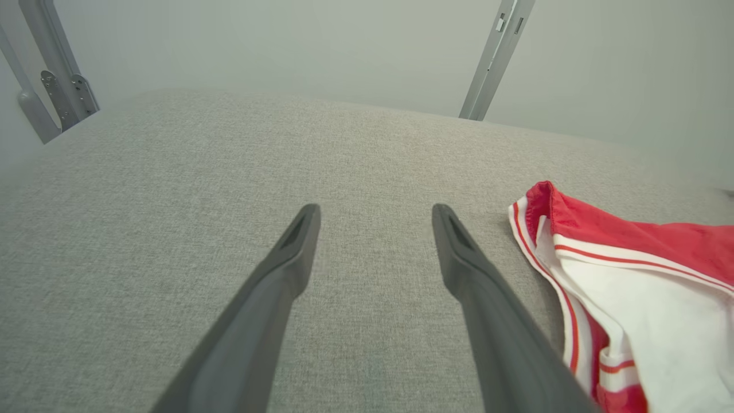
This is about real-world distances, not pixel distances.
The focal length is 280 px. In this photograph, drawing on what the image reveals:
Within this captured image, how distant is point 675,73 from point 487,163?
835mm

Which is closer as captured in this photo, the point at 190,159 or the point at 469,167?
the point at 190,159

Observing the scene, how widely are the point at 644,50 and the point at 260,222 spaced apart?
3.226ft

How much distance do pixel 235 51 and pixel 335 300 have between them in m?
0.675

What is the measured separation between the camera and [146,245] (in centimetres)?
18.1

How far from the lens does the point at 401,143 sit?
32.6 centimetres

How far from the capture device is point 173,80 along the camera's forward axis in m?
0.664

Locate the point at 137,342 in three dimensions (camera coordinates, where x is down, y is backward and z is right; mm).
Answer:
(77, -141, -122)

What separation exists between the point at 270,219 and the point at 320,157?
0.093m

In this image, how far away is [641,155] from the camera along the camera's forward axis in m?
0.452

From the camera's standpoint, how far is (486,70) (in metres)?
0.698

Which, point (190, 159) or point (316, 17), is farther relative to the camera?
point (316, 17)

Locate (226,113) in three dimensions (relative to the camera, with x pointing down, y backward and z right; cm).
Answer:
(-10.0, -33.1, -16.9)

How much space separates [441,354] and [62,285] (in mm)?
226

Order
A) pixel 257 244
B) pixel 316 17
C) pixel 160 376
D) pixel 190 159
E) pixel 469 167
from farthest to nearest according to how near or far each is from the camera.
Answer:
1. pixel 316 17
2. pixel 469 167
3. pixel 190 159
4. pixel 257 244
5. pixel 160 376

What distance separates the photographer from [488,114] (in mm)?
781

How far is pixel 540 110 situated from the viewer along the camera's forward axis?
2.534 ft

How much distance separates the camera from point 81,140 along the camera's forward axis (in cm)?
26.6

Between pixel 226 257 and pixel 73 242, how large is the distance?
10.2cm

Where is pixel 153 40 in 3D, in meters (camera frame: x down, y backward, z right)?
(-0.354, -0.605, -0.483)

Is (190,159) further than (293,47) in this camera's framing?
No

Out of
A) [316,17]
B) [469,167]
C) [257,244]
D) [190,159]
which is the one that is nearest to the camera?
[257,244]

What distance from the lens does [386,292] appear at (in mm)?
181
